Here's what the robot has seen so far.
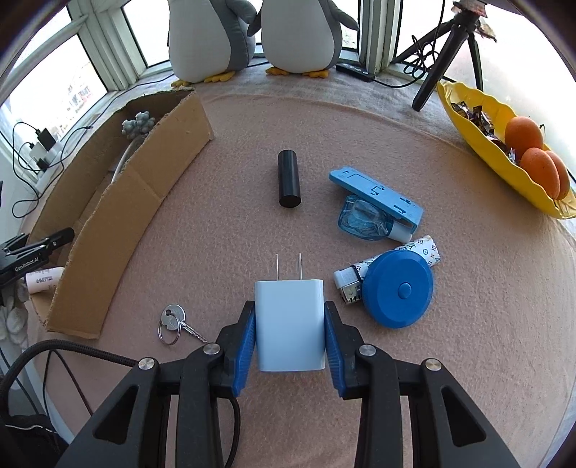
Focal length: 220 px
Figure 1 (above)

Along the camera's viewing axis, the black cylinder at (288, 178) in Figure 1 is seventeen centimetres out.
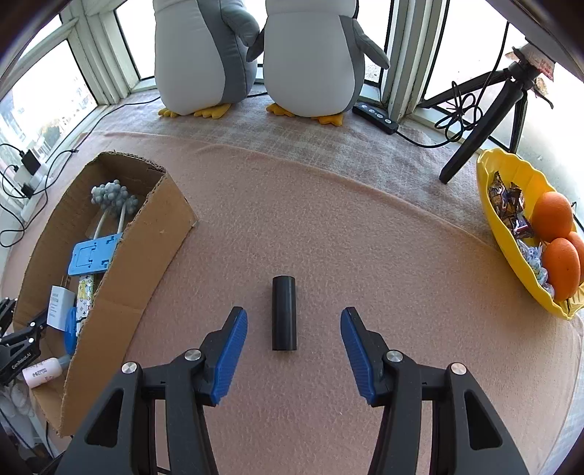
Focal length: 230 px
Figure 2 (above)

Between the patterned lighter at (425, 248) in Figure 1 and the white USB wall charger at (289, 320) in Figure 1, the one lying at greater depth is the patterned lighter.
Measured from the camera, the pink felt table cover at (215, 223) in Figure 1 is seventeen centimetres away.
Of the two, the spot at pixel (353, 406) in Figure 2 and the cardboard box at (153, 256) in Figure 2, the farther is the cardboard box at (153, 256) in Figure 2.
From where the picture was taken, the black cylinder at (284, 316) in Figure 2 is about fifteen centimetres away.
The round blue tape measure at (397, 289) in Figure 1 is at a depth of twelve centimetres.
